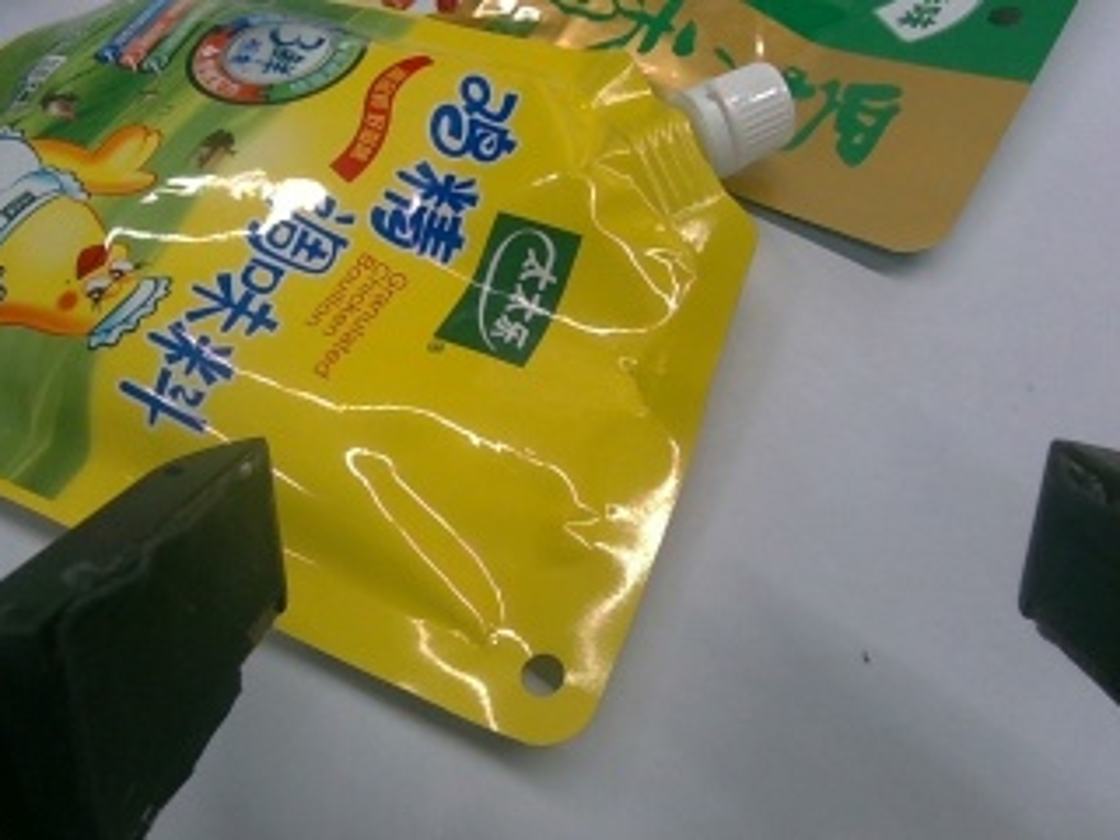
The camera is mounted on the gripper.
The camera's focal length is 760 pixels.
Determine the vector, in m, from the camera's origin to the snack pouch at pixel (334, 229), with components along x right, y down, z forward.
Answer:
(-0.051, -0.039, 0.154)
